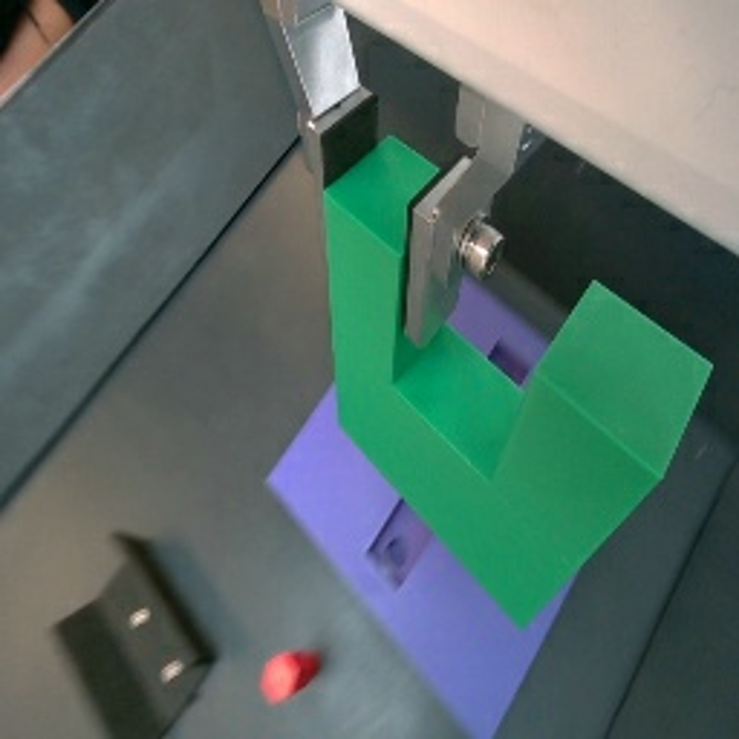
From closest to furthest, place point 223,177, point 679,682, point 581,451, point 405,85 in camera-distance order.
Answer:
point 581,451 → point 679,682 → point 405,85 → point 223,177

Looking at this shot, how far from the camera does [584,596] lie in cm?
38.5

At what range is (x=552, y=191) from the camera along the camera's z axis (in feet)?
1.351

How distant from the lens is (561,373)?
10.2cm

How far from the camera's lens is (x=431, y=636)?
0.343 m

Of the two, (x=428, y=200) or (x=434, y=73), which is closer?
(x=428, y=200)

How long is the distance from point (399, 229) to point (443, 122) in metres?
0.383

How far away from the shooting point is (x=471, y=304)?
0.421 metres

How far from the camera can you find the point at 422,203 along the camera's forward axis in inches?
4.42

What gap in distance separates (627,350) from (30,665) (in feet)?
1.782

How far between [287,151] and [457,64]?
540mm

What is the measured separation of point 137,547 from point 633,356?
43.8 centimetres

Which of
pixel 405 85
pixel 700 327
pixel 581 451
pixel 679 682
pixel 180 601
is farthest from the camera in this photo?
pixel 405 85

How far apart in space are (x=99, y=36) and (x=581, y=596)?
2.080 feet

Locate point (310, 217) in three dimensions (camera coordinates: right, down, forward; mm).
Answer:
(-61, -137, 542)

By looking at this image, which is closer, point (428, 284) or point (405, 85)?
point (428, 284)

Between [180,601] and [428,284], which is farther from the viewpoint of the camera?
[180,601]

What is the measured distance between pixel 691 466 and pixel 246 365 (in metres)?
0.440

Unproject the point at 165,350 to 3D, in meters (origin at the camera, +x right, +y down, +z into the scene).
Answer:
(-0.223, -0.016, 0.513)

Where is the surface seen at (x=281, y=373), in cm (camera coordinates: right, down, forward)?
(-8.6, 0.4, 48.6)

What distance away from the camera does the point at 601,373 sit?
0.102m

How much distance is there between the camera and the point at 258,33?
54.5cm

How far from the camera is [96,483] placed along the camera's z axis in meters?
0.475
